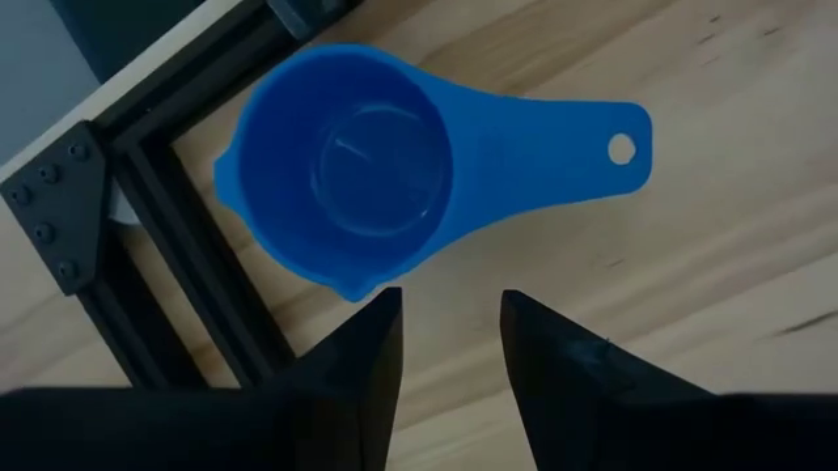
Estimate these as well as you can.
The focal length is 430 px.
### How much do the fingers need to go left or right to get in line with the black frame rail @ [172, 249] in m?
left by 0.124

### What advance is still needed to bring the fingertips level with the black frame rail @ [172, 249] in m? Number only.
0.081

